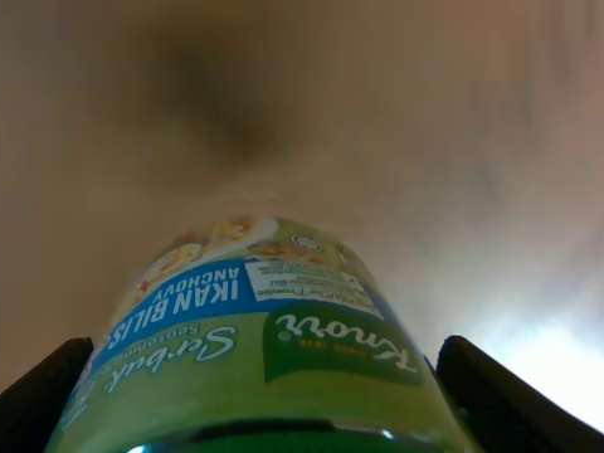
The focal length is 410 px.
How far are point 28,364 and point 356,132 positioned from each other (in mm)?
237

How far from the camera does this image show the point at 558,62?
0.597 feet

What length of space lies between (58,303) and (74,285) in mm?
17

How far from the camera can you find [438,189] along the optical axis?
0.643 ft

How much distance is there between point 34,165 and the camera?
218 millimetres

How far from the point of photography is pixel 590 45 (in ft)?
0.589

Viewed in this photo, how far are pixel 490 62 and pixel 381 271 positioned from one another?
4.20 inches

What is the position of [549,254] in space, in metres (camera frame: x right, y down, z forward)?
(0.114, 0.013, 0.195)

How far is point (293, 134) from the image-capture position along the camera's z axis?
0.653 feet

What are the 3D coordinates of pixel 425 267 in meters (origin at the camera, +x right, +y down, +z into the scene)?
(0.060, 0.020, 0.202)

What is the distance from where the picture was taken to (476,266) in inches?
7.86

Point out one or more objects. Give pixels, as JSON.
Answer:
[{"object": "green Knorr jar", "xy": [257, 340]}]

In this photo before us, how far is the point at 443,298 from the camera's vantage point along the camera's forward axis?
204 mm

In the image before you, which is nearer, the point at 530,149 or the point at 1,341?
the point at 530,149

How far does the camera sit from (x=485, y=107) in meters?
0.188

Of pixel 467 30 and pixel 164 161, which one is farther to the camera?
pixel 164 161

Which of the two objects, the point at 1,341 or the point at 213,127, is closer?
the point at 213,127
